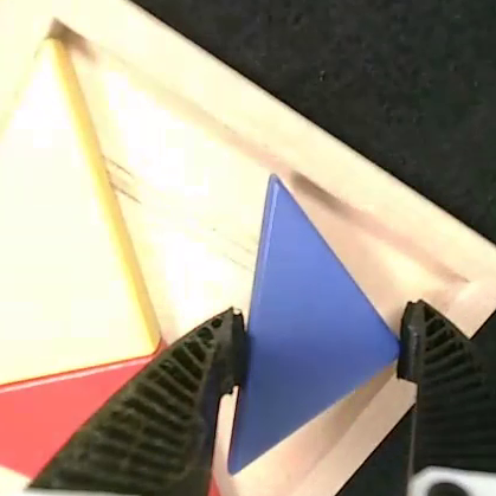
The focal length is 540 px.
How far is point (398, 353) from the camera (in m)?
0.124
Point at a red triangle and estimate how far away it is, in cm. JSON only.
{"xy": [26, 416], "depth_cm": 13.2}
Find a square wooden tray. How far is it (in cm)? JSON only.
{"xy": [368, 203], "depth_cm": 12.2}
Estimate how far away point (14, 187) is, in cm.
11.7
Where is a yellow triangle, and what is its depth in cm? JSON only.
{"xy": [26, 285], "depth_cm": 12.4}
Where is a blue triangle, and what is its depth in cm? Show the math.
Pixel: (306, 320)
Edges: (248, 324), (397, 345)
Span in the image = √((397 − 248)² + (345 − 324)²) = 150 px
Actual span ≈ 3.4 cm
Depth = focal length × actual span / span in the image = 540 × 3.4 / 150 = 12.2 cm
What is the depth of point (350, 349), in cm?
12.3
